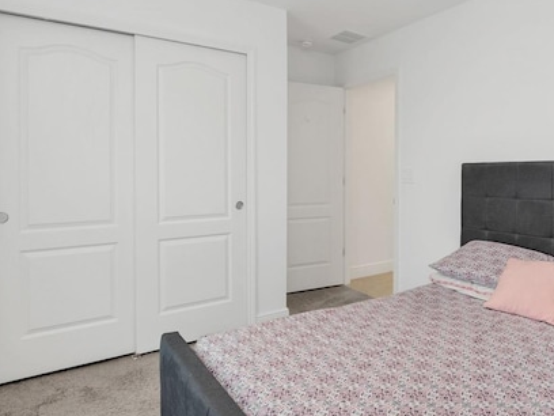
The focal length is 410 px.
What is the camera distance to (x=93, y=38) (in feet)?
8.81

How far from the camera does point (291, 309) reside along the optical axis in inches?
149

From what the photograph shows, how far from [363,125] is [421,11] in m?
1.69

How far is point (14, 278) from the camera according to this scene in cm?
263

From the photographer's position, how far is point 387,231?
4.99 m

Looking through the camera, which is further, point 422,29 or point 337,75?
point 337,75

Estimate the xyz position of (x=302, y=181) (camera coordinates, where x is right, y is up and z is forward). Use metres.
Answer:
(0.27, 0.28, 4.22)

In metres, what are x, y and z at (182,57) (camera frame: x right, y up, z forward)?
(-0.65, 1.06, 2.93)

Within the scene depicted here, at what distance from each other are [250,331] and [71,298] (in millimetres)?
1456

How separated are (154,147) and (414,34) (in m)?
2.31

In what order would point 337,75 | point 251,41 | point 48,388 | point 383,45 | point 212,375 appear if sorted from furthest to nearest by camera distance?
point 337,75 > point 383,45 > point 251,41 > point 48,388 > point 212,375

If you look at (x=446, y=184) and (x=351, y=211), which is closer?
(x=446, y=184)

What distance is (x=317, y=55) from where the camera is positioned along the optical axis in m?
4.32

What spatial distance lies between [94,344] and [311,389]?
1962 mm

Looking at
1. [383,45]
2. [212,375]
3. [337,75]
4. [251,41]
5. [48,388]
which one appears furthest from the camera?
[337,75]

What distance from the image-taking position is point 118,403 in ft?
7.85

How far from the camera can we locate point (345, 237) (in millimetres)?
4548

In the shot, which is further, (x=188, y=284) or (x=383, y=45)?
(x=383, y=45)

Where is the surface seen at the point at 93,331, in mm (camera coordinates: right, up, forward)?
(-1152, -772, 2853)

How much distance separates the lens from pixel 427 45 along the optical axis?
321 cm

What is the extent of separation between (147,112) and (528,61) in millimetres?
2571

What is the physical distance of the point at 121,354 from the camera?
2.95m

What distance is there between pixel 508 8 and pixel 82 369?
12.0ft
